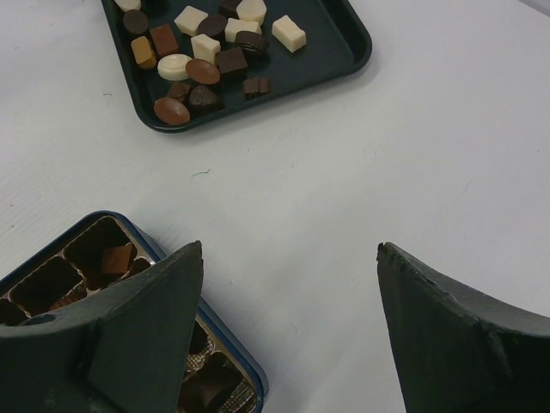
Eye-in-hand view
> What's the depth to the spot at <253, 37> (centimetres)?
37.7 centimetres
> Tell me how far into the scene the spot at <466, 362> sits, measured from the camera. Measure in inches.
2.8 inches
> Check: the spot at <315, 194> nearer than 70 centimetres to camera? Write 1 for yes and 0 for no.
1
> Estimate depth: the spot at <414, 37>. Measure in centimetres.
39.9 centimetres
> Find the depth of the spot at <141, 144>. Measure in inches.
14.2 inches
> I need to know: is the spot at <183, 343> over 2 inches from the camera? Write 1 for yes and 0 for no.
1
